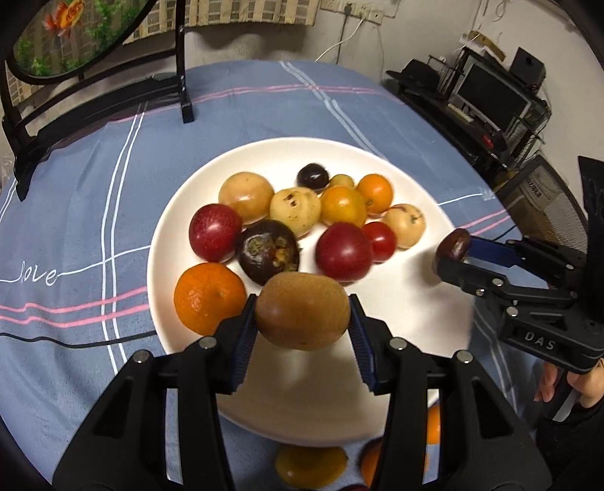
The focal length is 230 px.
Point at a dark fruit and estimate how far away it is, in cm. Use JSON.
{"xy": [267, 249], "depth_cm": 14.0}
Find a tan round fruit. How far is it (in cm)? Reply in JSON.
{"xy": [407, 222], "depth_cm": 18.2}
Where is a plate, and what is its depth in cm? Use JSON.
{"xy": [298, 397], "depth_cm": 12.0}
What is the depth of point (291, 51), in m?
0.774
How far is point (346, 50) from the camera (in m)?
0.823
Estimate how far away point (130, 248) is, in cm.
15.8
